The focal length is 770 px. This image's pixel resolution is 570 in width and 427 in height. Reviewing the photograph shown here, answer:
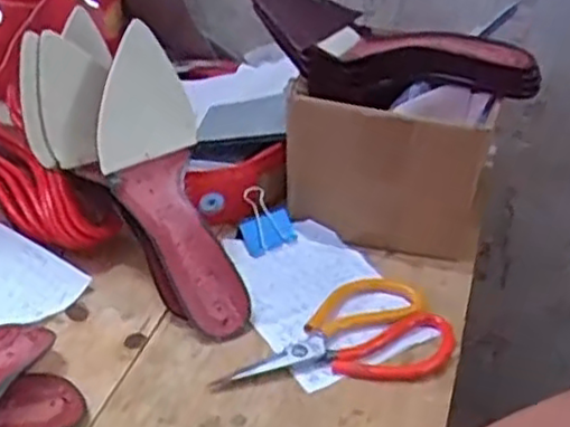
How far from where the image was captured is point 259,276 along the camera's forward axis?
681 millimetres

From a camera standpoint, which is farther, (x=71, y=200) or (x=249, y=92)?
(x=249, y=92)

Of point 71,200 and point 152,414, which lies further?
point 71,200

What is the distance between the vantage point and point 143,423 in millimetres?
547

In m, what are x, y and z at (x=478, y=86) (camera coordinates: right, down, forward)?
(0.176, -0.115, 0.700)

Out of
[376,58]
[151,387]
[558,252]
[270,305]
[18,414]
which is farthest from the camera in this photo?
[558,252]

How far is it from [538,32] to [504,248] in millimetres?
302

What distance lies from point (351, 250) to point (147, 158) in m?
0.20

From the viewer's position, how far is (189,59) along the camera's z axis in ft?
3.14

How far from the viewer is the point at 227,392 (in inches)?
22.53

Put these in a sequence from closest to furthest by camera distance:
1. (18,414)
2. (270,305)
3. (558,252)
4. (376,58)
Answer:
(18,414), (270,305), (376,58), (558,252)

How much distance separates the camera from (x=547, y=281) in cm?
96.2

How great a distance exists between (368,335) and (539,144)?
36.7 centimetres

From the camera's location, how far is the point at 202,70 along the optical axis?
0.96 metres

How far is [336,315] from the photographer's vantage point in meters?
0.63

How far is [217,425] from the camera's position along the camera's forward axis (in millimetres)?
547

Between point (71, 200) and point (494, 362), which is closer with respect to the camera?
point (71, 200)

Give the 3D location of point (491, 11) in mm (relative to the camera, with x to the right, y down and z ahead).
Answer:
(269, -263, 1007)

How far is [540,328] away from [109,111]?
624 mm

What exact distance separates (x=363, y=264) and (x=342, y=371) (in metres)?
0.14

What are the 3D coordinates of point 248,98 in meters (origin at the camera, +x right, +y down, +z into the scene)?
(-0.041, -0.127, 0.853)

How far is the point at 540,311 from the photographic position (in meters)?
0.98

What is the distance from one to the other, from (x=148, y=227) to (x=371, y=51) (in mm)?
274
